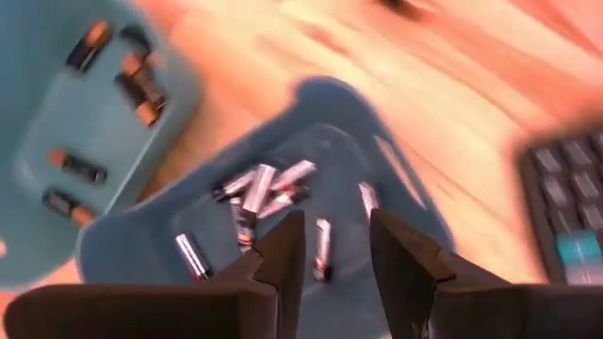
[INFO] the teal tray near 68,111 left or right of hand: left
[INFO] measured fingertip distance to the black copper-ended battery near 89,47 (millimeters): 272
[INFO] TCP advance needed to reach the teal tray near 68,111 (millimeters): 174
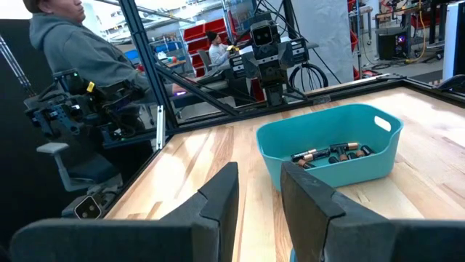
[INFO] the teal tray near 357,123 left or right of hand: right
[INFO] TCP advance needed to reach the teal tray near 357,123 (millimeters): 314
